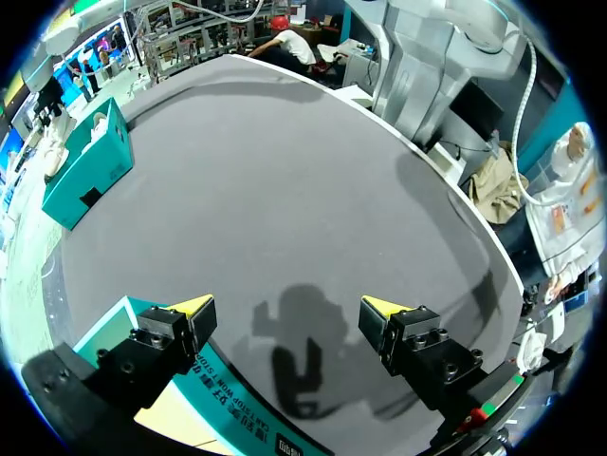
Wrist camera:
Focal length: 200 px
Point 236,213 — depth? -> Approximately 0.341 metres
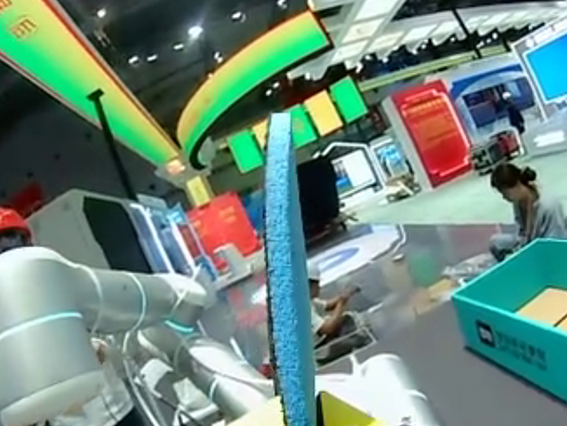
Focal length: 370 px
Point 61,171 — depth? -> Approximately 6.705 metres
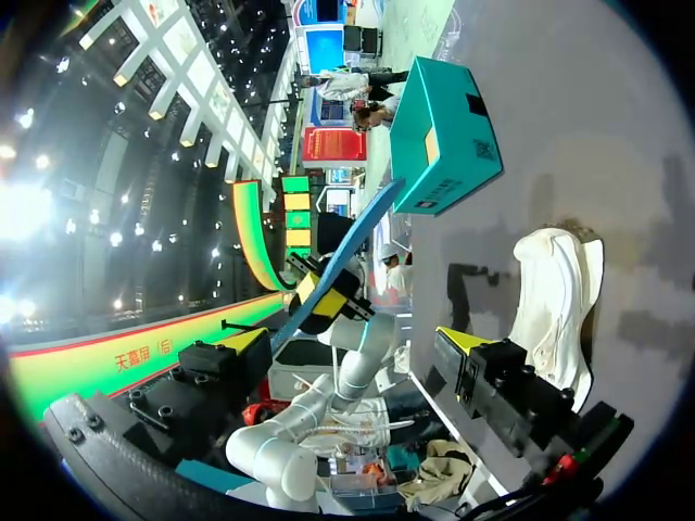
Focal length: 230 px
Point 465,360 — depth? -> Approximately 0.080 metres
